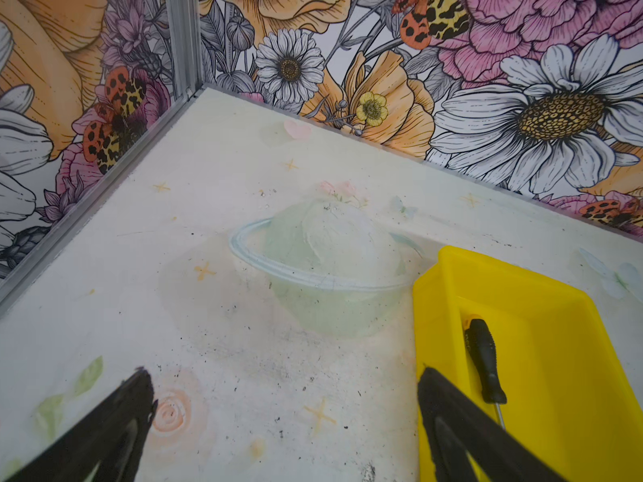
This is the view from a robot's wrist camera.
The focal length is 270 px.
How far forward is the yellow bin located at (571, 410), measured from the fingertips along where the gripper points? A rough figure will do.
11 centimetres.
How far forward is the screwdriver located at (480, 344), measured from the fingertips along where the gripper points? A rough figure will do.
16 centimetres.
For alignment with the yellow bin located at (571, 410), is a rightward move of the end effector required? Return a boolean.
True
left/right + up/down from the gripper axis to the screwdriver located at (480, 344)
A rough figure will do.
Right by 22 centimetres, down by 15 centimetres.
